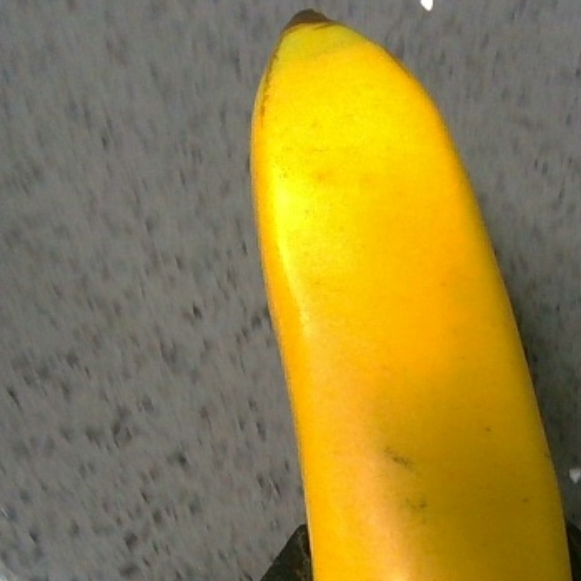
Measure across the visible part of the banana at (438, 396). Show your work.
True size ≈ 2.9 cm
Edge pixels: (293, 412), (531, 386)
Size in the image = √((531 - 293)² + (412 - 386)²) = 239 px
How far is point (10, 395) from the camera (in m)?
0.129
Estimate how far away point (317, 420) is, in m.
0.077
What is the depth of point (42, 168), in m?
0.142
